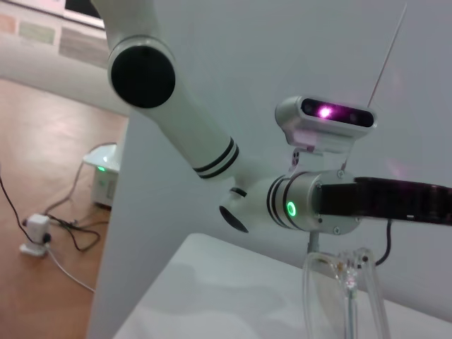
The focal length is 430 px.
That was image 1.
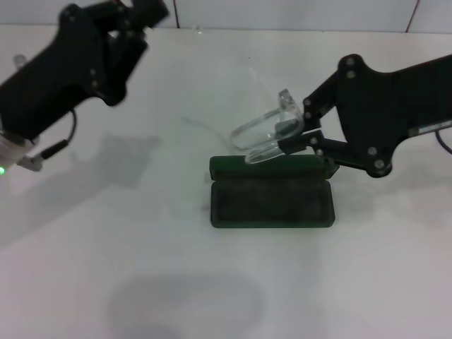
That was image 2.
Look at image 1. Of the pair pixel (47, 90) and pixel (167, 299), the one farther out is pixel (47, 90).
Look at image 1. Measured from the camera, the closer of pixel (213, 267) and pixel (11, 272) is pixel (213, 267).
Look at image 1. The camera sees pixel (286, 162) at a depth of 72.2 centimeters.
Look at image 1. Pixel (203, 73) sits 70.2 centimeters from the camera.
